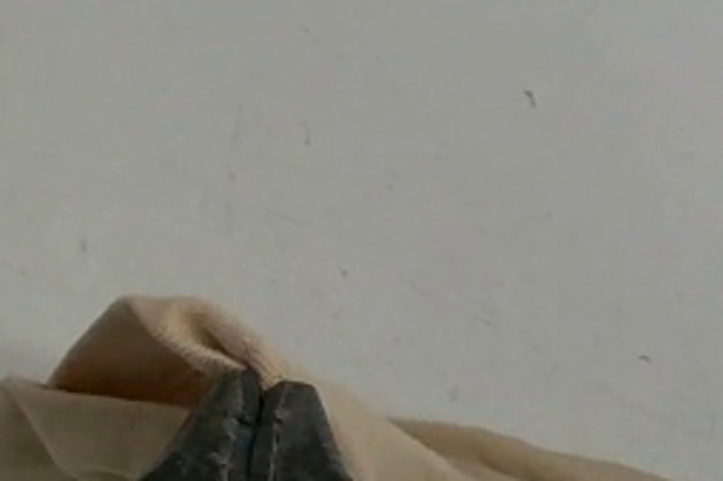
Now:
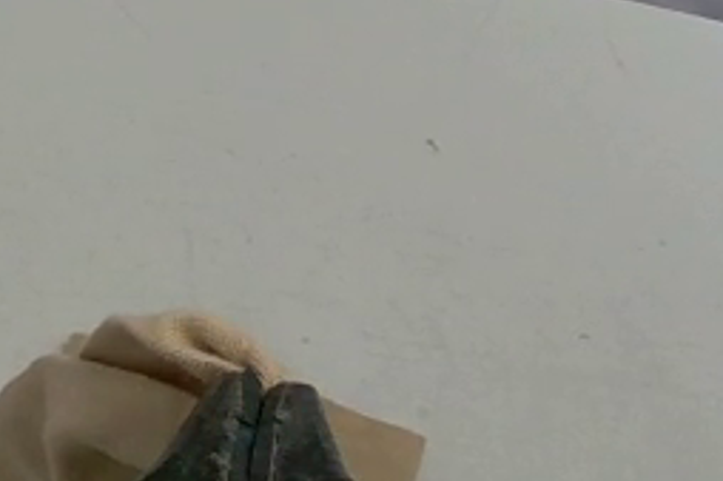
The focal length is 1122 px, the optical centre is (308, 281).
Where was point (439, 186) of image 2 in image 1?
[528, 145]
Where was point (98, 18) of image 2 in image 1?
out of view
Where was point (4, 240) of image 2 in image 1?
[28, 52]
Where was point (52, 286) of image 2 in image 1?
[71, 122]
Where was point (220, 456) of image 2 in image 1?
on the gripper
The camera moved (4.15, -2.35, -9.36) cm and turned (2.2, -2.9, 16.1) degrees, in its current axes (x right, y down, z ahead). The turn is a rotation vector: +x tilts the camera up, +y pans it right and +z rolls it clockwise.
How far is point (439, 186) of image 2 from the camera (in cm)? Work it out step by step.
Same point in image 1: (528, 145)
Lens distortion: small
Without the rotation = (528, 145) rotated by (-2.2, 2.9, -16.1) degrees = (545, 123)
Parallax in x = 545 − 439 = 106 px
Pixels from centre = 545 − 308 = 237 px
Depth = (focal length × move right − pixels from centre × move ahead) ÷ parallax = (1122 × 4.15 − 237 × (-9.36)) ÷ 106 = (4656.3 − (-2218.32)) ÷ 106 = 6874.62 ÷ 106 = 64.9 cm
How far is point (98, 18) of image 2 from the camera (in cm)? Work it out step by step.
Same point in image 1: out of view, so can't triangulate
Depth by eye ≈ 64.6 cm
